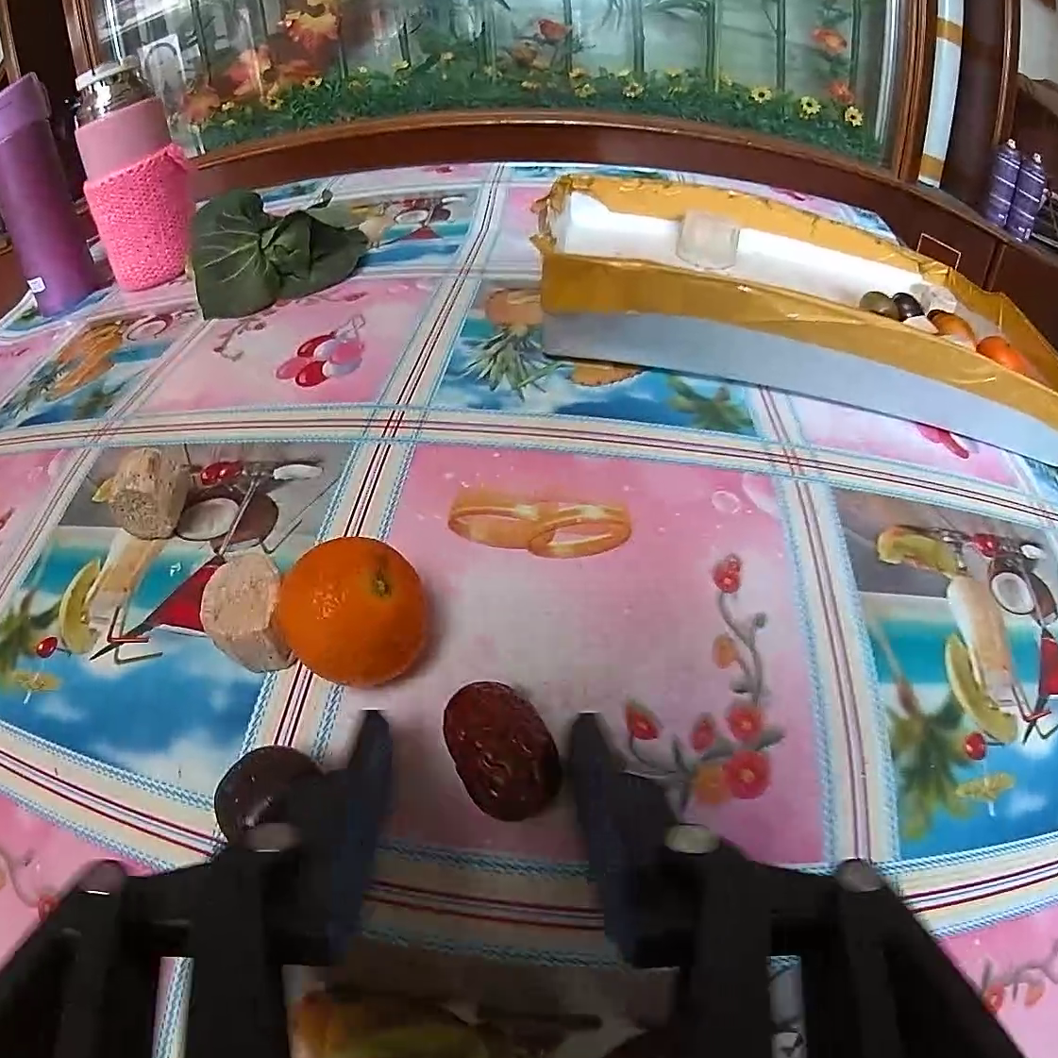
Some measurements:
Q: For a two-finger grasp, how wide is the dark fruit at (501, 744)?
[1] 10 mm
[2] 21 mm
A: 2
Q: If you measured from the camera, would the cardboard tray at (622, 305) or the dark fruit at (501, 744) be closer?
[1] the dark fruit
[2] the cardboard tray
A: 1
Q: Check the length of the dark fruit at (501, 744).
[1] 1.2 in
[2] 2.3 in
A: 1
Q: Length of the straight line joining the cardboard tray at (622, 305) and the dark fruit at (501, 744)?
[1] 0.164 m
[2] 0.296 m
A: 1
